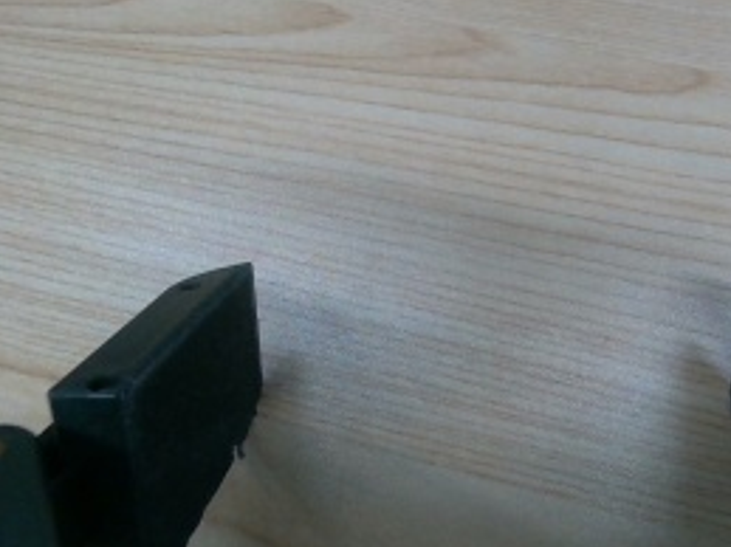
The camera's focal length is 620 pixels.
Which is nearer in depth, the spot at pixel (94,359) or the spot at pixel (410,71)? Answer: spot at pixel (94,359)
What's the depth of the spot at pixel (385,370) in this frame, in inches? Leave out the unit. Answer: 4.1
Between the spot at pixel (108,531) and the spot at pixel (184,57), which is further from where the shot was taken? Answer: spot at pixel (184,57)
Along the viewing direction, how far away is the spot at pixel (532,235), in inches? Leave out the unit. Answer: 4.5
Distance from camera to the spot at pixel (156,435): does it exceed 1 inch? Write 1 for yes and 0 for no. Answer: 1
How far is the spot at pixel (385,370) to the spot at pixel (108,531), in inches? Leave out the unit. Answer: 1.9
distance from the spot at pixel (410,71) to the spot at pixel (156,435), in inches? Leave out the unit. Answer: 3.8
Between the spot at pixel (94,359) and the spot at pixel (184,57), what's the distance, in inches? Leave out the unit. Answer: 3.8
